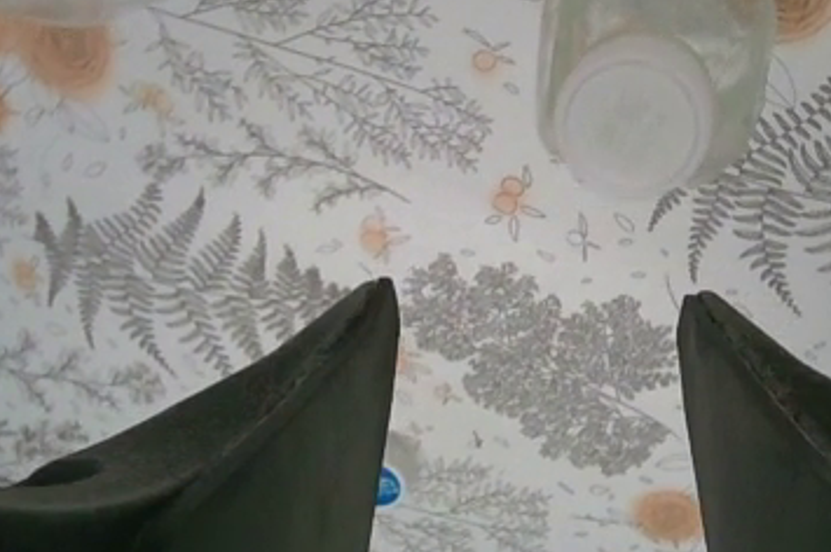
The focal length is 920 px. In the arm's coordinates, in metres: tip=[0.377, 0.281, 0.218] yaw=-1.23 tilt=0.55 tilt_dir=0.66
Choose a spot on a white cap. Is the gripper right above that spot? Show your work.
White cap: at (637, 106)
Where the gripper would land: (580, 198)
Offset right in the picture ≈ 0.011 m
Offset up in the picture ≈ 0.020 m
Picture right, in the arm's axes = (cos(yaw), sin(yaw)) = (cos(-1.23), sin(-1.23)) = (0.334, -0.942)
Picture up, in the arm's axes = (-sin(yaw), cos(yaw)) = (0.942, 0.334)
Move = offset right × picture right + offset up × picture up = 0.011 × (0.334, -0.942) + 0.020 × (0.942, 0.334) = (0.023, -0.004) m
Goal = tip + move = (0.377, 0.281) + (0.023, -0.004) = (0.400, 0.277) m
Length of the move = √(0.023² + (-0.004)²) = 0.023 m
Lined up (within 0.02 m)? 0.023 ≥ 0.02, so no
